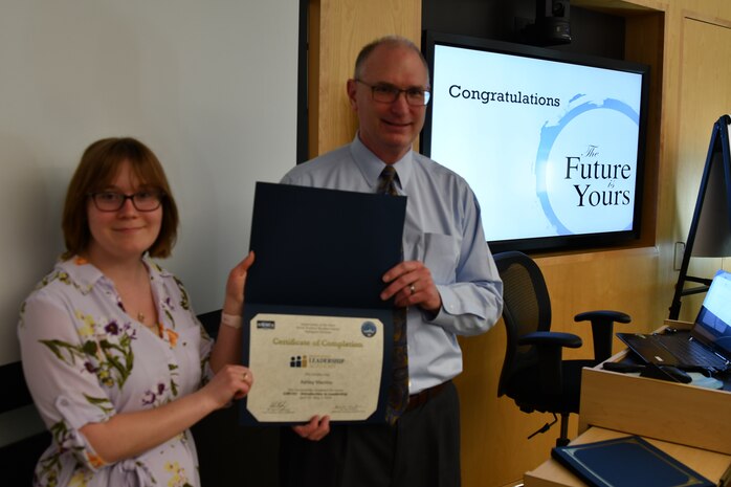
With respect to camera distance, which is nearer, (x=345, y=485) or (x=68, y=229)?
(x=68, y=229)

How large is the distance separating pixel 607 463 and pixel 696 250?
2829 millimetres

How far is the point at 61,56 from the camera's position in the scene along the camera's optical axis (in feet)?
4.62

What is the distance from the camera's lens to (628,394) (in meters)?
2.03

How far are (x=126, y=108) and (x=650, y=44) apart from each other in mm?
3603

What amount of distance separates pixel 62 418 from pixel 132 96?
726 mm

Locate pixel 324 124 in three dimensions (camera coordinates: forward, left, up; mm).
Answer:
(2648, 149, 429)

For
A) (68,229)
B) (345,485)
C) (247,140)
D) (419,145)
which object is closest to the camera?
(68,229)

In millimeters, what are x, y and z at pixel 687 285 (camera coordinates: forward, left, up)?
(4598, -2009, -261)

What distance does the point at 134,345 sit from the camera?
1.30 meters

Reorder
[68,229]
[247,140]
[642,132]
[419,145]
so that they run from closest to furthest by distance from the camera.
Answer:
[68,229], [247,140], [419,145], [642,132]

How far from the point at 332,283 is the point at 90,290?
1.55 ft

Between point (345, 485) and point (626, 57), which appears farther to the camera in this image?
point (626, 57)

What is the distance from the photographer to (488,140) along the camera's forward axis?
3457 mm

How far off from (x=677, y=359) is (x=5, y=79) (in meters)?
1.97

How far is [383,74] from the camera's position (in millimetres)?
1741

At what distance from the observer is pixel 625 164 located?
13.7 feet

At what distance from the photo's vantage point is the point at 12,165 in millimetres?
1313

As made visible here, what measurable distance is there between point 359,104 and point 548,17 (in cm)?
222

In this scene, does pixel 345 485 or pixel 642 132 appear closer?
pixel 345 485

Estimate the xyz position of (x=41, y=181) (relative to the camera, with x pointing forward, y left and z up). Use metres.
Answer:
(1.38, 0.61, 0.12)

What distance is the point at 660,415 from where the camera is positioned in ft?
6.49

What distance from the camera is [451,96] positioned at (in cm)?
326
